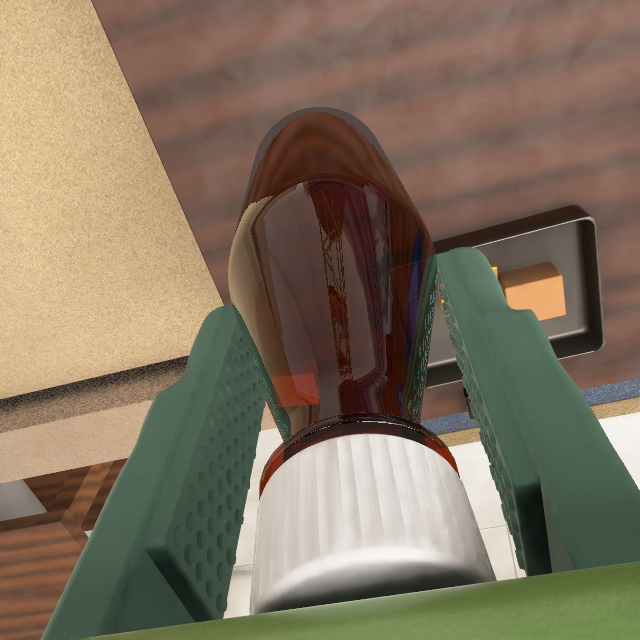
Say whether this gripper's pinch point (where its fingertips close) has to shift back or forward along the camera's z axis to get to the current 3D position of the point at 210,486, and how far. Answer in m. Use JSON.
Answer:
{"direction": "back", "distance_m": 0.052}

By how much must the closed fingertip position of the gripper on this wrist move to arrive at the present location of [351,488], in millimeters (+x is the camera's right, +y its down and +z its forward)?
(-4, 23, -90)

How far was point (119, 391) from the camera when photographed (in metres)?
0.872

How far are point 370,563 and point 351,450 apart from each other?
13mm

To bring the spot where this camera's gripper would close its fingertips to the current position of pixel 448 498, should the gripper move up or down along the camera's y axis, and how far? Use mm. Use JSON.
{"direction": "down", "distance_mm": 25}

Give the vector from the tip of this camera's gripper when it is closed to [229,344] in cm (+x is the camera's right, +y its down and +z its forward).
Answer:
(-2.7, 1.2, -2.6)

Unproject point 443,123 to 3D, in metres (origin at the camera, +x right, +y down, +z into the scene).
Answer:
(0.102, -0.162, 0.451)

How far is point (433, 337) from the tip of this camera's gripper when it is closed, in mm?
422

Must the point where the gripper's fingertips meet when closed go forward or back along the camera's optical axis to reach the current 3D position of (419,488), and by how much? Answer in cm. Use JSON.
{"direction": "back", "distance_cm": 8.9}

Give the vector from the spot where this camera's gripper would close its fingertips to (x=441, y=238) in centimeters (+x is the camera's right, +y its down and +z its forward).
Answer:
(10.4, -6.8, 35.6)

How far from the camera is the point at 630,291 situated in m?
0.521

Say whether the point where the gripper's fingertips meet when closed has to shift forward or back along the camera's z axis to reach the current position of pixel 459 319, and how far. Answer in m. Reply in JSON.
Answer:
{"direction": "back", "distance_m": 0.044}

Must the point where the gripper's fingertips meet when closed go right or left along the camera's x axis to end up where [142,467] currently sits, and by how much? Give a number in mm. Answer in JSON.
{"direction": "left", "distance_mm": 37}

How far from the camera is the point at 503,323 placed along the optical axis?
9.5 centimetres

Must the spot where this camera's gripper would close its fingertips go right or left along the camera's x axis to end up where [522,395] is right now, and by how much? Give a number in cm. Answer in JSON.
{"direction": "right", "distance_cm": 2.2}

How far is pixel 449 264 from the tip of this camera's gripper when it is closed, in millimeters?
33

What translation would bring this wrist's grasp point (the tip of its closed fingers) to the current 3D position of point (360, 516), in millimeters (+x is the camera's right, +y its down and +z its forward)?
(-3, 25, -94)

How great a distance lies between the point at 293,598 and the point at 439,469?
21 millimetres

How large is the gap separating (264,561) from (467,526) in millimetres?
21

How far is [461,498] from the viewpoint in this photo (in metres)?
0.060
